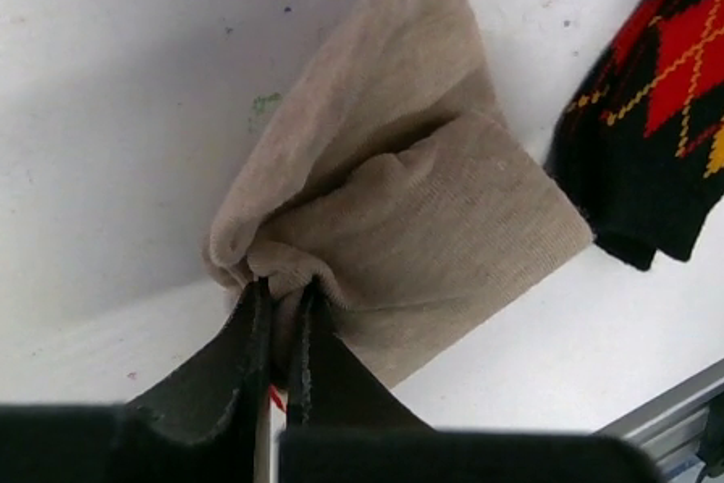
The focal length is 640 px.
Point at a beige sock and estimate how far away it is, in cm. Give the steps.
Position in the image: (387, 184)
Edges: (289, 93), (526, 289)
Apparent size = √((526 − 289)² + (289 − 93)²) = 308 px
True size ≈ 6.7 cm
Distance from the camera = focal length × true size ÷ apparent size = 640 × 6.7 ÷ 308 = 13.9 cm
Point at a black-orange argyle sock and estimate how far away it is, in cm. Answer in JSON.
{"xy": [663, 125], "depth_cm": 18.2}
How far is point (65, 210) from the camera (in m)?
0.135
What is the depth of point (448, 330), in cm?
14.8
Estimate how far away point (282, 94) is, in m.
0.140
